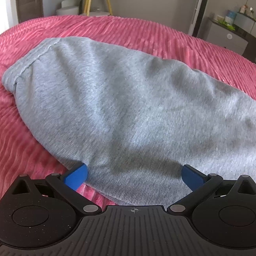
Question: Please identify which of pixel 10,121 and pixel 104,52 is nearest the camera.
Answer: Between pixel 10,121 and pixel 104,52, the one more in the foreground is pixel 10,121.

Question: Checking: how far is the grey pants near 133,109 from my camera right now?
Answer: The distance from the camera to the grey pants near 133,109 is 17.8 cm.

Question: Estimate the distance from the camera to pixel 174,50.
Answer: From where the picture was taken, pixel 174,50 is about 32.1 cm away.

Question: Which of these two is further from the camera: pixel 207,115, pixel 185,49?
Answer: In terms of distance to the camera, between pixel 207,115 and pixel 185,49 the larger belongs to pixel 185,49.

